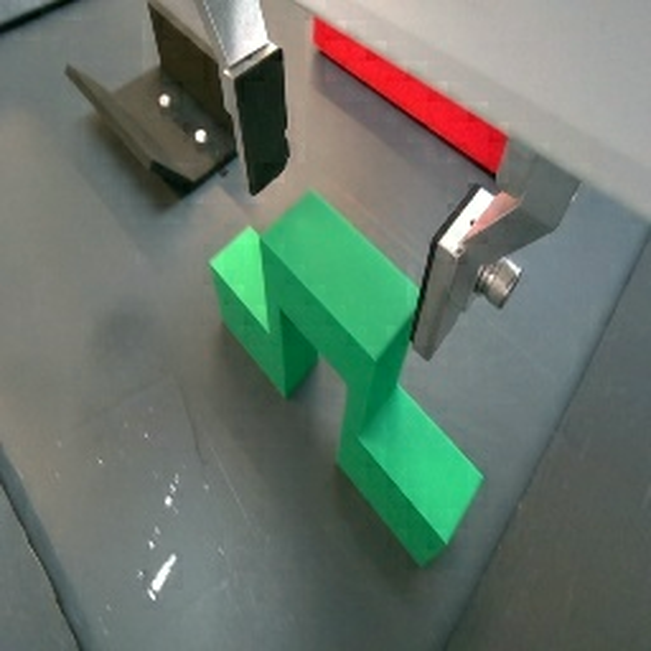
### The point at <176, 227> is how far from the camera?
291 mm.

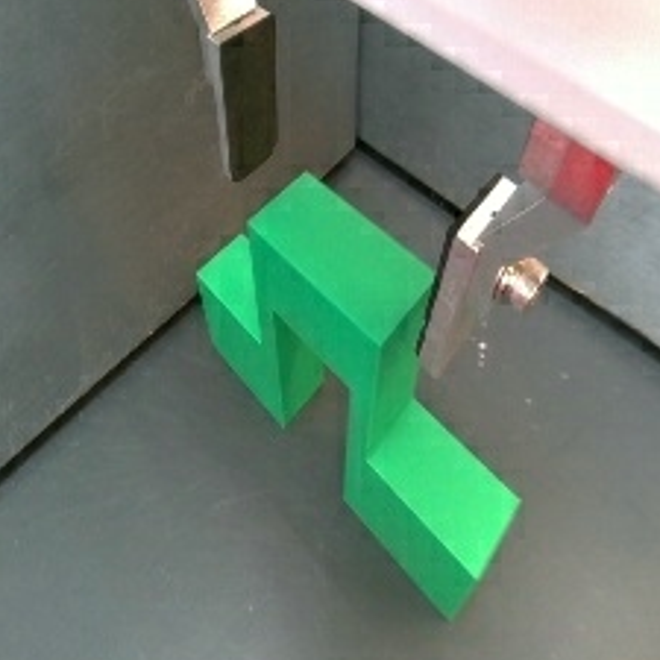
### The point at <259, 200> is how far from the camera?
292 mm.

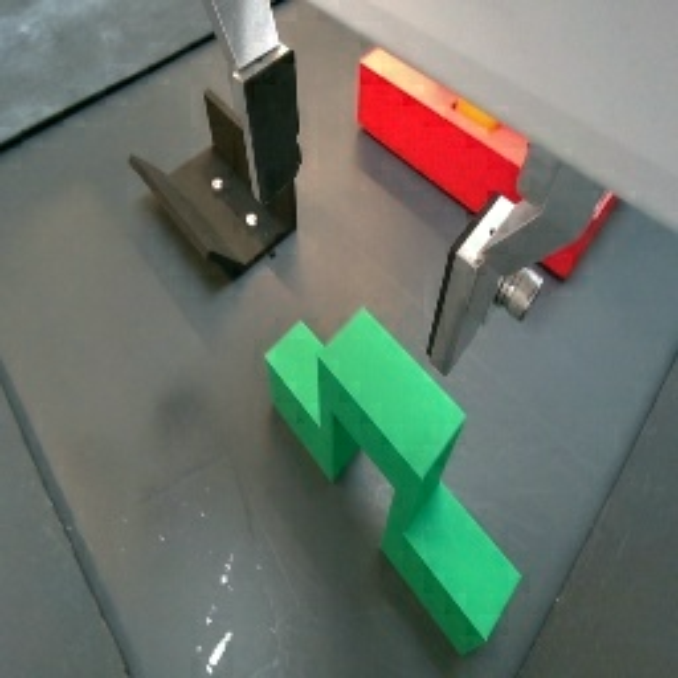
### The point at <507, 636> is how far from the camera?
223 mm.

